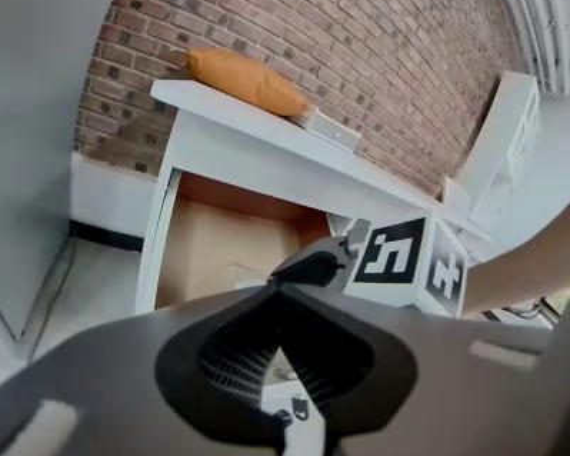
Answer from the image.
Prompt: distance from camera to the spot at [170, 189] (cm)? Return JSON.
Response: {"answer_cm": 26.0}

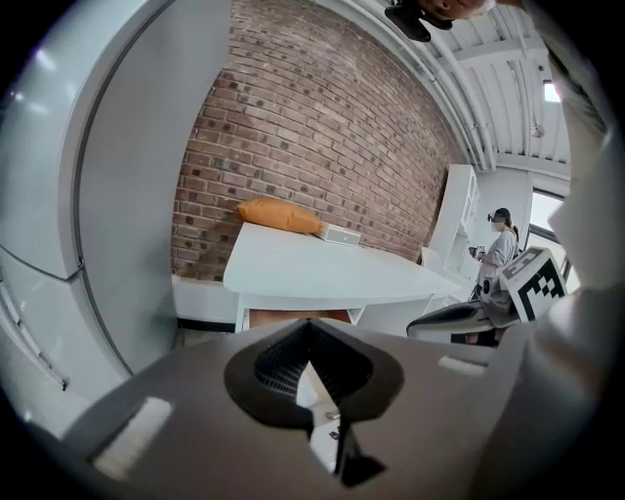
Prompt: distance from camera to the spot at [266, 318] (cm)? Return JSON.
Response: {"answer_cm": 39.1}

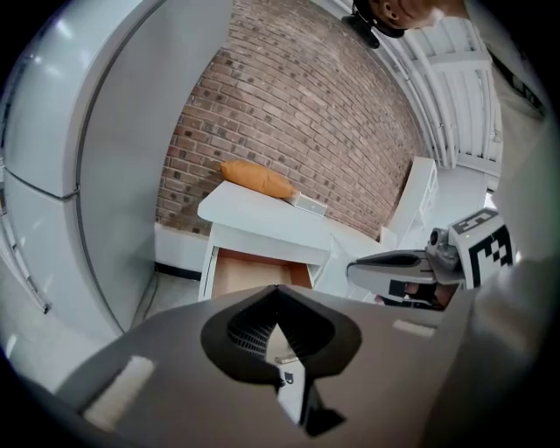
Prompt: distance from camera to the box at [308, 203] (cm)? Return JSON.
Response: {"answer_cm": 73.5}

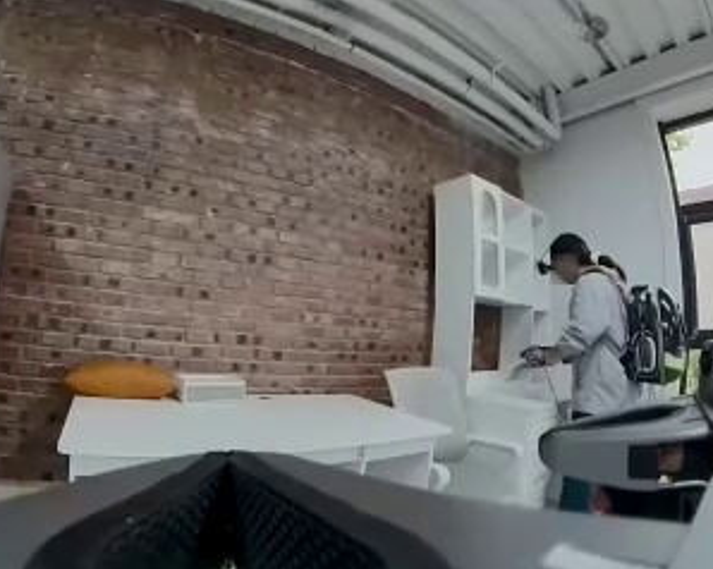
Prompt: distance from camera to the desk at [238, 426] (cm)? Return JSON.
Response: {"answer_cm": 98.5}

